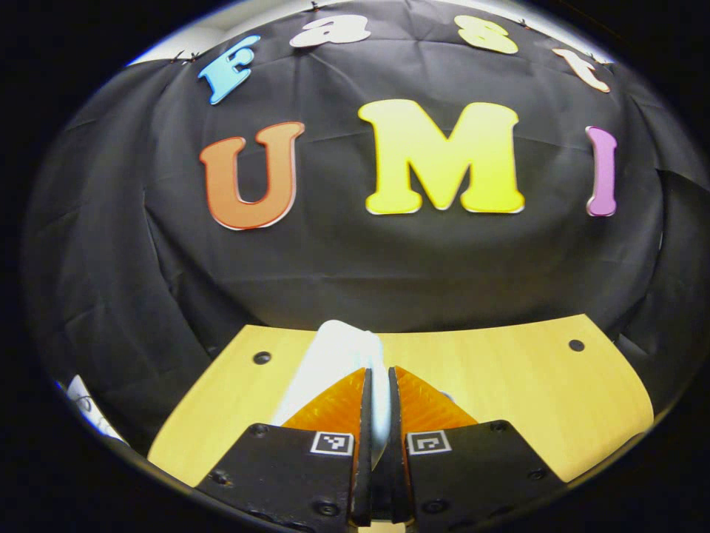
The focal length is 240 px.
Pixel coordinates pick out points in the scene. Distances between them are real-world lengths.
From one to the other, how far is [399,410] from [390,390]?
2.3 cm

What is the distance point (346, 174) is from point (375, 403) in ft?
1.531

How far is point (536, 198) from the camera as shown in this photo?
1.304 feet

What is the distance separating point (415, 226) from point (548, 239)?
34.1 cm

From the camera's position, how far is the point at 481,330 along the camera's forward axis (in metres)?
0.528

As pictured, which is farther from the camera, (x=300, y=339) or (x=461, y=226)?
(x=300, y=339)

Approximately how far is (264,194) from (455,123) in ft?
1.499

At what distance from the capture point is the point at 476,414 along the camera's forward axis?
0.303 m

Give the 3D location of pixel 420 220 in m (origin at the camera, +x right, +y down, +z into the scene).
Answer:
(0.135, -0.110, 0.470)

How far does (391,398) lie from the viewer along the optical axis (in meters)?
0.097

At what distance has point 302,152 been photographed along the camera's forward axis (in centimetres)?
45.5

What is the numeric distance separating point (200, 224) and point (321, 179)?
1.240ft

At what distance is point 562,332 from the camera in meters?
0.433

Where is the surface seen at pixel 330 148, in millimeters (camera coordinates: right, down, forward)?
(-59, -282, 442)

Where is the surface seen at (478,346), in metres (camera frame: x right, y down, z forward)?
(0.291, 0.217, 0.478)

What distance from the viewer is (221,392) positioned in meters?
0.397

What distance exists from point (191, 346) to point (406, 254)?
2.602ft

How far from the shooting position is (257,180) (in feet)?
1.615

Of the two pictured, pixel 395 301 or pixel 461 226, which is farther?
pixel 395 301

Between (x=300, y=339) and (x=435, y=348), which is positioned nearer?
(x=435, y=348)

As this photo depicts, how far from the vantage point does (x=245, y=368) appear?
48.1 centimetres
